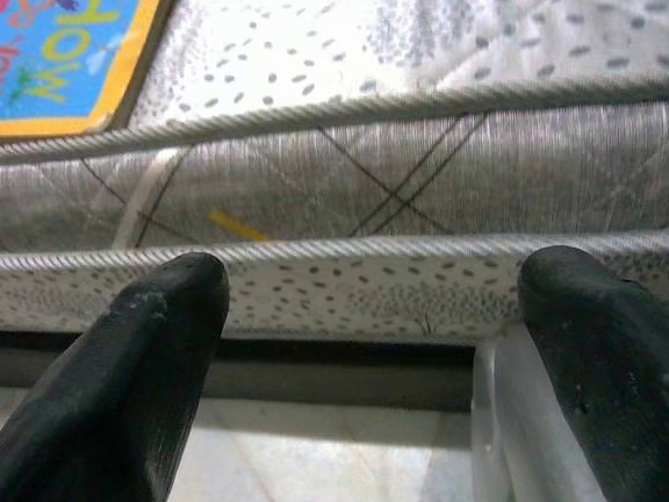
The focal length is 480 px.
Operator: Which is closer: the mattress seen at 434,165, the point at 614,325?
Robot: The point at 614,325, by the look of it.
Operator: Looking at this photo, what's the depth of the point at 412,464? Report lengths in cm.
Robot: Roughly 51.2 centimetres.
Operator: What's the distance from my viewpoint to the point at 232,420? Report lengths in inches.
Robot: Looks like 22.6 inches.
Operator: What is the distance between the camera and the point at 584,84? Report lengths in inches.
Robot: Close to 7.0 inches.
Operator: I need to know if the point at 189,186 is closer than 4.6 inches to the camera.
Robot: no
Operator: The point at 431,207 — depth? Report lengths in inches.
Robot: That's 8.5 inches.
